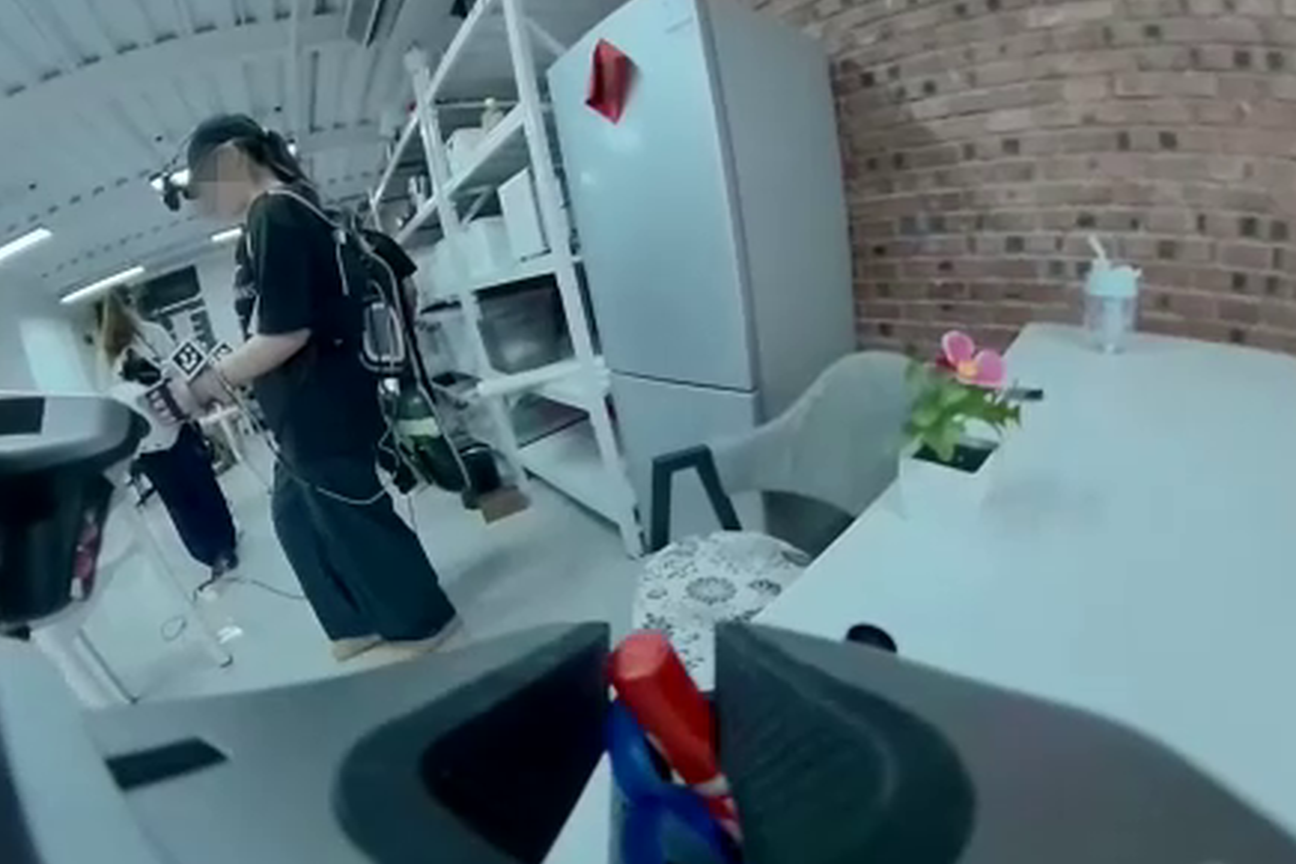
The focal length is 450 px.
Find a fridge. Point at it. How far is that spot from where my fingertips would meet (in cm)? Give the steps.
Where the fingertips would meet: at (635, 603), depth ≈ 10.7 cm
Fridge: at (704, 198), depth ≈ 83.7 cm
Ahead = object depth - fingertip depth = 83.7 - 10.7 = 73.0 cm
Right of the fingertips ≈ 8.7 cm
Down from the fingertips ≈ -43.2 cm
Total distance = √(ahead² + right² + down²) = √(73.0² + 8.7² + (-43.2)²) = 85.3 cm
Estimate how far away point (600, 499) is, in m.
1.607
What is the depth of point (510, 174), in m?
1.644
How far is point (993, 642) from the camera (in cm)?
23.5
